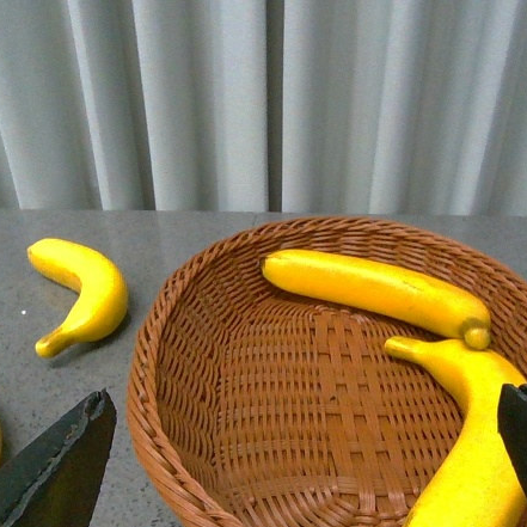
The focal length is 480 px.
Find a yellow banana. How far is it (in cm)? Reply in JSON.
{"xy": [402, 293], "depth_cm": 35.0}
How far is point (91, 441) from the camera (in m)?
0.088
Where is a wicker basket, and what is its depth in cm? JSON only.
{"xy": [290, 442], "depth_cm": 27.4}
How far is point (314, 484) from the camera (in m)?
0.250
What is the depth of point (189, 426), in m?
0.261
